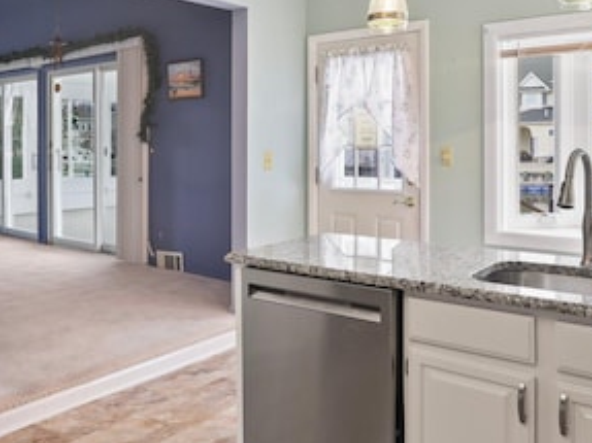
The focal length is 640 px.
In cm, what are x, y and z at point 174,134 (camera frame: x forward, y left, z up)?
(591, 115, 83)

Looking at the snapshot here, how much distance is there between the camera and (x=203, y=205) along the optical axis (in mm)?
5758

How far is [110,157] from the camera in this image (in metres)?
6.84

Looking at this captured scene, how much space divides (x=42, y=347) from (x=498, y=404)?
2892 mm

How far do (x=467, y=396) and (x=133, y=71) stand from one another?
503 cm

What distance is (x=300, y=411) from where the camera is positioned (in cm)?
238

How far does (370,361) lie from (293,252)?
0.50 m

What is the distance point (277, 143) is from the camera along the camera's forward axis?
4.70 metres

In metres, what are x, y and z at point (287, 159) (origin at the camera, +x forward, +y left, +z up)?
(4.83, 0.07, 0.48)

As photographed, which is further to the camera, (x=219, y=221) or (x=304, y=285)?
(x=219, y=221)

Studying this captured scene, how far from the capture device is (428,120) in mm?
4395

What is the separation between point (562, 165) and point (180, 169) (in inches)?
128

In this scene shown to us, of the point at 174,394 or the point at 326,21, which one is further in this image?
the point at 326,21

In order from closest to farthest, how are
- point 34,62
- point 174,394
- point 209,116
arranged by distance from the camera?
point 174,394 < point 209,116 < point 34,62

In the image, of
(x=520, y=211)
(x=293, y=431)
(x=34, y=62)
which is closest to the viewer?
(x=293, y=431)

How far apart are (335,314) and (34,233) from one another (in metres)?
6.65

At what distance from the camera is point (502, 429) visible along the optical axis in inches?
78.2

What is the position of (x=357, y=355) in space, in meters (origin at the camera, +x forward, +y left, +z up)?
(2.21, -0.20, -0.43)

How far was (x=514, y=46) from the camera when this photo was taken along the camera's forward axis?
4.15 meters

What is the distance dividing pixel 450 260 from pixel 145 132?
14.3 feet

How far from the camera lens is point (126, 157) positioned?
20.7 feet

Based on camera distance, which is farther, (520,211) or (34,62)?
(34,62)

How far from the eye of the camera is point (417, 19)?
4.31 m
